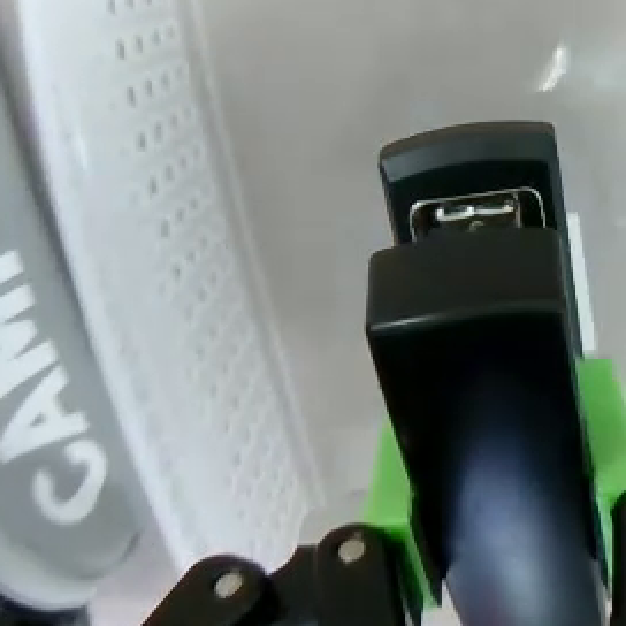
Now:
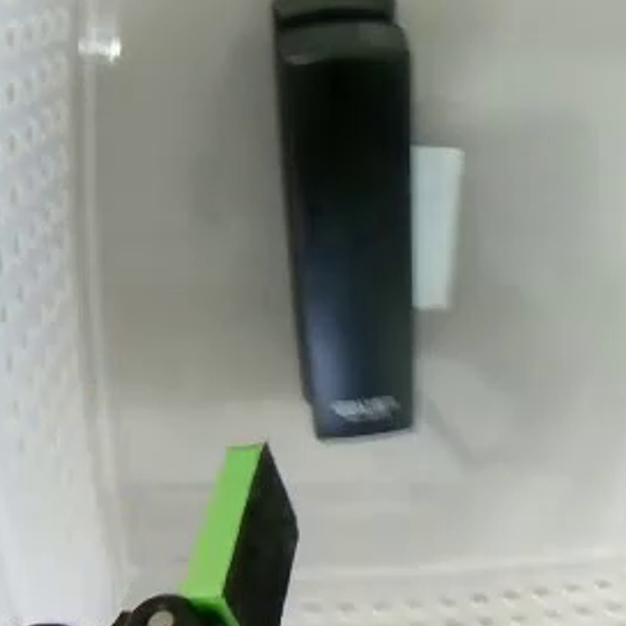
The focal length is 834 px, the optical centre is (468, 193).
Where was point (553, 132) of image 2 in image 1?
out of view
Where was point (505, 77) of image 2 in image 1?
[601, 144]
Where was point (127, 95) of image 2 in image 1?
[276, 235]
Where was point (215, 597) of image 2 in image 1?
on the gripper
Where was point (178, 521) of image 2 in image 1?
hidden
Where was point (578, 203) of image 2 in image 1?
out of view
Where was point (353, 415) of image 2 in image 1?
hidden
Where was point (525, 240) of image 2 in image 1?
out of view
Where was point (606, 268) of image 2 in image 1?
out of view
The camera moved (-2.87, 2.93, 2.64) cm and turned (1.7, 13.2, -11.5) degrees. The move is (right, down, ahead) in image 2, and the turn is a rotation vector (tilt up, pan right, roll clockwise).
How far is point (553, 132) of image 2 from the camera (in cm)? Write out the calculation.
Same point in image 1: out of view, so can't triangulate
Depth ~ 25.5 cm
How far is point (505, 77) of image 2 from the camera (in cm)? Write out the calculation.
Same point in image 1: (601, 144)
Lens distortion: small
Corrected for the turn = (601, 144) rotated by (-1.7, -13.2, 11.5) degrees = (413, 177)
Shift in y = 177 - 77 = 100 px
Pixels from centre = 177 - 193 = -16 px
Depth = (focal length * move down - pixels from centre * move ahead) / shift = (834 * 2.93 - (-16) * 2.64) / 100 = (2443.62 - (-42.24)) / 100 = 2485.86 / 100 = 24.9 cm
